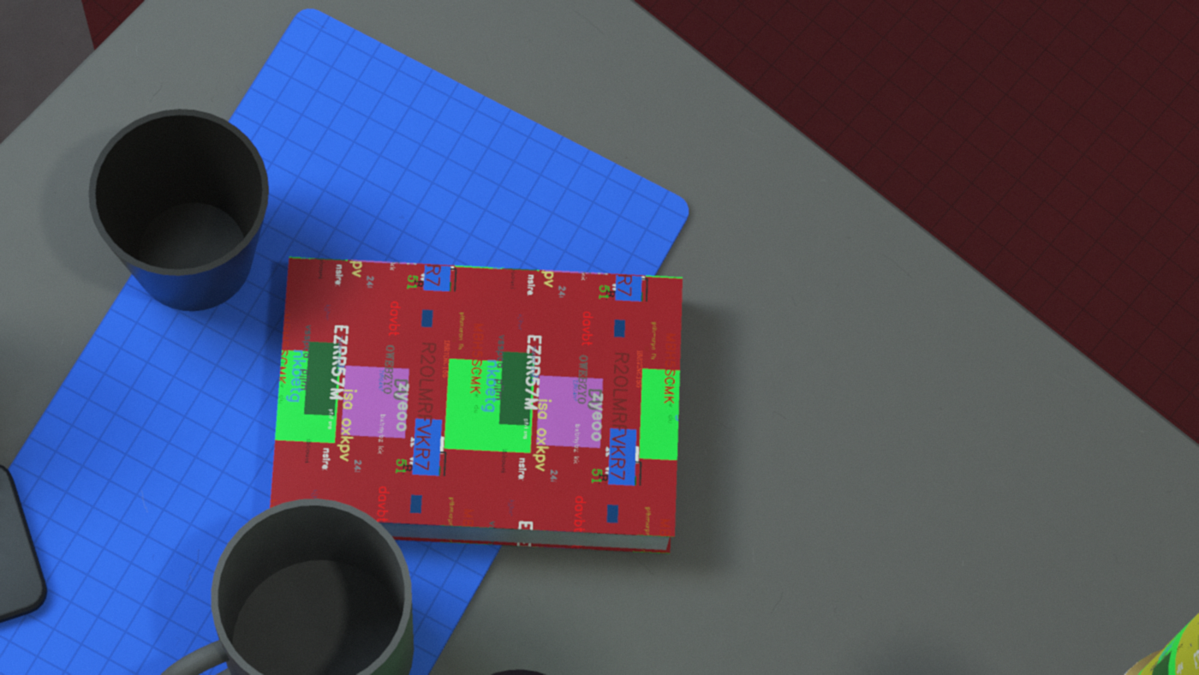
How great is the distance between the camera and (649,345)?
140.1 cm

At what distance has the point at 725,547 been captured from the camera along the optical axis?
4.610ft

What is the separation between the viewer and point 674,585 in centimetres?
139.8

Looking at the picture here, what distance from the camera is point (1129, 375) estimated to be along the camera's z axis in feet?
7.97

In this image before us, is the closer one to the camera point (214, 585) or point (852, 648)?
point (214, 585)

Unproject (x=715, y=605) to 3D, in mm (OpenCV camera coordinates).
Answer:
(54, 124, 1396)

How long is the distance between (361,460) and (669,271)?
0.600ft

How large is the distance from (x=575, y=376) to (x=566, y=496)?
2.28 inches

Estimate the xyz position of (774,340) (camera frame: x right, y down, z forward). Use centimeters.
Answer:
(8.4, 0.1, 144.0)

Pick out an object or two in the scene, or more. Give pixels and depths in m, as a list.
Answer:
- cup (181,206): 1.440 m

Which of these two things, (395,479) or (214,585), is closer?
(214,585)

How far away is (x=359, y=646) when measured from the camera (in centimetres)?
137.4

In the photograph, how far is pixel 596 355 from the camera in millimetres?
1398

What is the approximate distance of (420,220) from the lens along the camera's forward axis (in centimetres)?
144.8

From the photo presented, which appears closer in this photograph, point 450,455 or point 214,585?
point 214,585

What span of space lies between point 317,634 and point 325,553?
0.04 m

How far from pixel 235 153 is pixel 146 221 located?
0.241 feet

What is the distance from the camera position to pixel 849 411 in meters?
1.43
